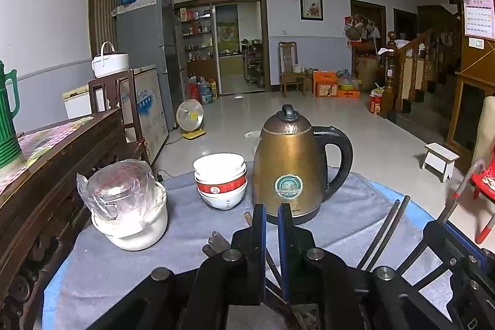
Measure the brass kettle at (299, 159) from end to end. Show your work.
Physical size ≈ 21.6 cm
Opposite edges: (269, 221), (317, 126)
Apparent size = √((317 - 269)² + (221 - 126)²) = 106 px
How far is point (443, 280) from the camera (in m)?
0.27
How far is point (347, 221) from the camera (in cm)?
45.5
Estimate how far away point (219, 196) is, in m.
0.46
